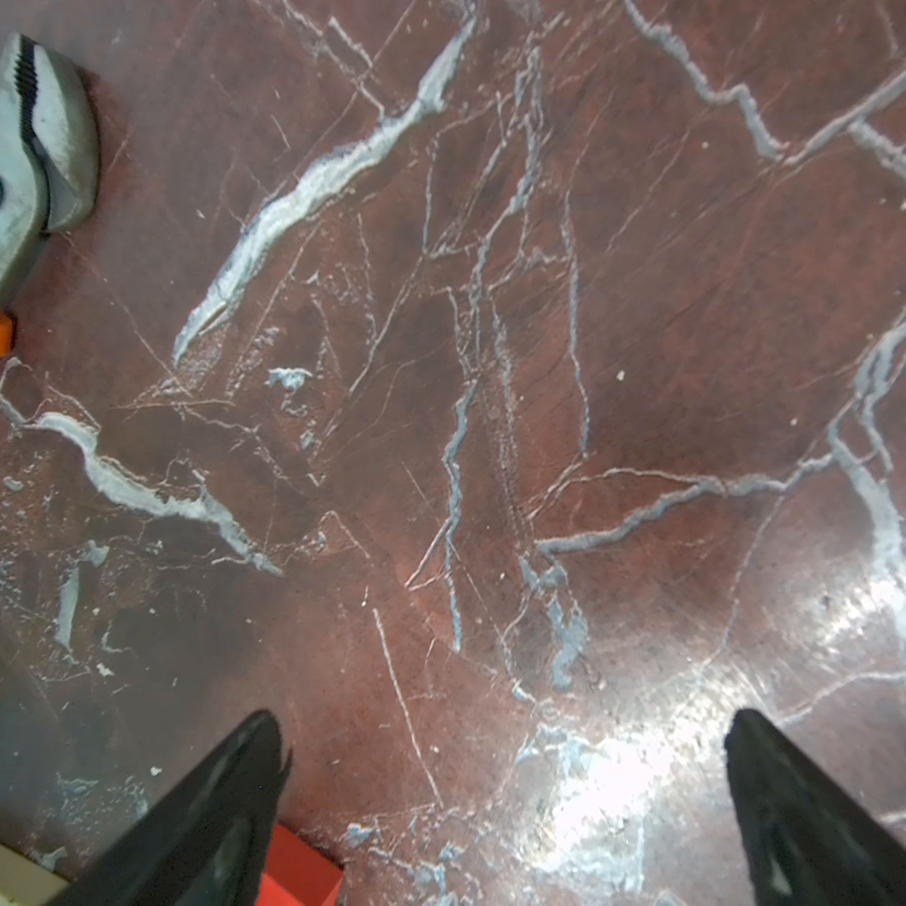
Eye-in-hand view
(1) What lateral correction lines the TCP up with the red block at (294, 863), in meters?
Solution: 0.070 m left
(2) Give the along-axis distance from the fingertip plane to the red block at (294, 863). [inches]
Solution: 1.2 in
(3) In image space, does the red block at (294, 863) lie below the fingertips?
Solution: yes
